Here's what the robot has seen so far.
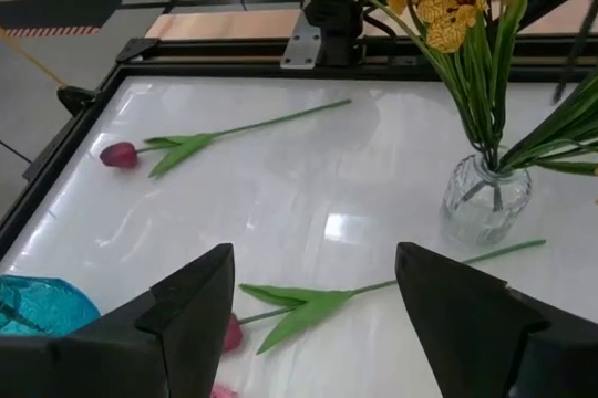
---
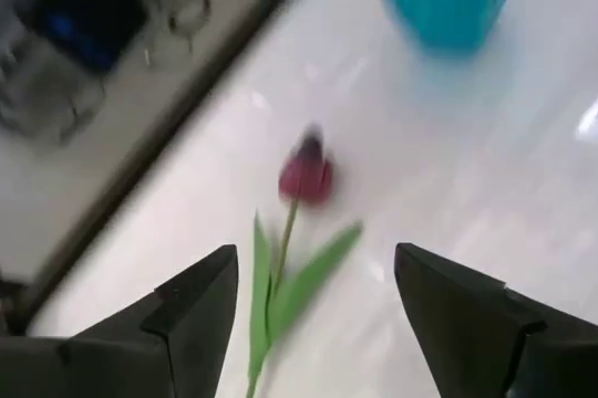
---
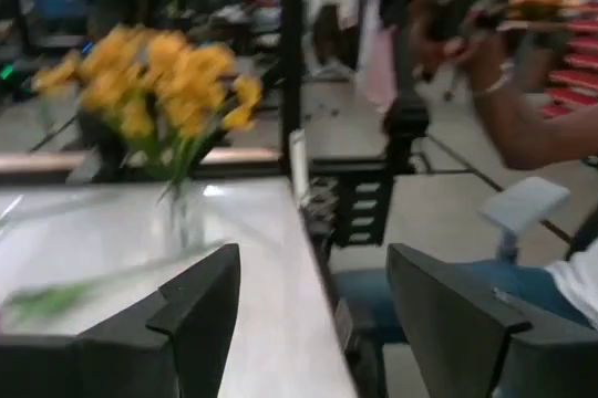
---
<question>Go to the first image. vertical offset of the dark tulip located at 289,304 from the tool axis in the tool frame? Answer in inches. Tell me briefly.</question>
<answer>Move 6 inches down.</answer>
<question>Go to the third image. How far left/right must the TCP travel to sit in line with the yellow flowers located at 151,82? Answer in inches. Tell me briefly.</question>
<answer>That's 6 inches left.</answer>
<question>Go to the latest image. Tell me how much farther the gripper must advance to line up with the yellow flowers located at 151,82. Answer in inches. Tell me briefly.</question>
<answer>Something like 14 inches.</answer>
